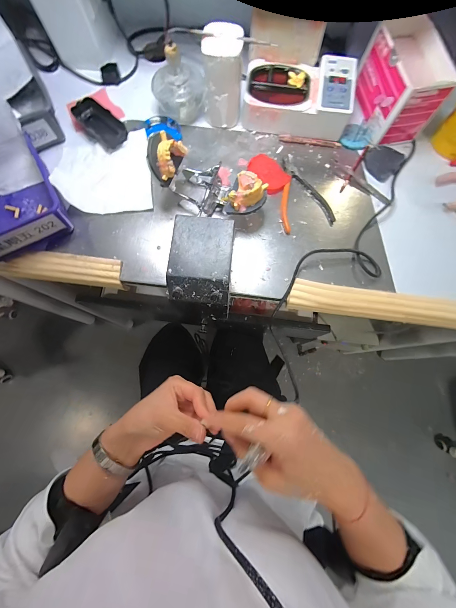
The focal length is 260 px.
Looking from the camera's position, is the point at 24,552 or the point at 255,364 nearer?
the point at 24,552

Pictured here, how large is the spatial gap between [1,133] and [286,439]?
23.25 inches

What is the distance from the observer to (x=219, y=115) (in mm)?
462

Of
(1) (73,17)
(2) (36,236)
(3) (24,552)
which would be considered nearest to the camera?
(3) (24,552)

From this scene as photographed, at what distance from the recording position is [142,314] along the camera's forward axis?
3.964ft

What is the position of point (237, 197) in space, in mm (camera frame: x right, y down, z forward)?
(15, -161, 387)

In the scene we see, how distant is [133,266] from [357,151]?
46.2 cm

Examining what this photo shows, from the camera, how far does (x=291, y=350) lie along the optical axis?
1159 mm

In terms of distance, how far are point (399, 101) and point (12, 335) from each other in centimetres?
163.7

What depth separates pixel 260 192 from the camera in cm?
39.2

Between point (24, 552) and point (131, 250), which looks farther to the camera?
point (131, 250)

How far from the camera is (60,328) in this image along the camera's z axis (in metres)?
1.155

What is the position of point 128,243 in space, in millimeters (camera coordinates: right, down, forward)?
(-168, -102, 433)

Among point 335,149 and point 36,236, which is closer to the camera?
point 36,236

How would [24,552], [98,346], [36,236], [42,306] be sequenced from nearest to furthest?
[24,552] < [36,236] < [42,306] < [98,346]

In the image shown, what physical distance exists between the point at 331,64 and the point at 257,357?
1.953 feet

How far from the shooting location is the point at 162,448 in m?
0.492

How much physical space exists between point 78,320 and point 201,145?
944mm

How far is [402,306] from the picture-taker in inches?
15.26

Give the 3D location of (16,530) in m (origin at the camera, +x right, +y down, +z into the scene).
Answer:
(-0.245, 0.263, 0.297)

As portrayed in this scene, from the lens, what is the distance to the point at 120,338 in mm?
1198

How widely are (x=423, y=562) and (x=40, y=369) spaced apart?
1.396 meters

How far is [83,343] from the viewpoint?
115.3 cm
